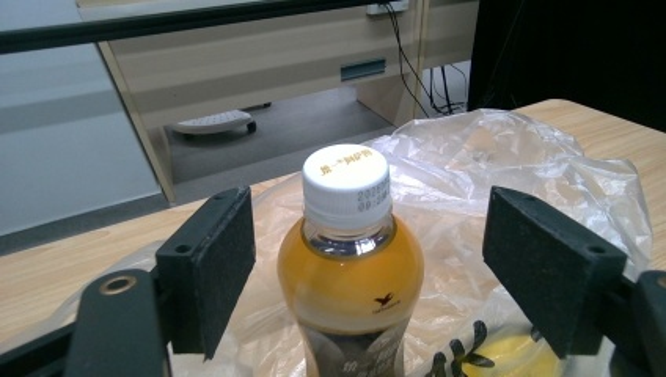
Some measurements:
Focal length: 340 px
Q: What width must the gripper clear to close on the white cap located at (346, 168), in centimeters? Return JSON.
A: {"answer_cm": 2.8}
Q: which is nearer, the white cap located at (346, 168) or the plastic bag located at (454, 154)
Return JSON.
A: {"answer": "white cap"}
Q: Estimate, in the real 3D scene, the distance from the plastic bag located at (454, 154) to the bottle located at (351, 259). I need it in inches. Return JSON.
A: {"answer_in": 6.1}
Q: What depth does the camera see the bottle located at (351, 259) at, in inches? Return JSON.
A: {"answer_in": 4.6}
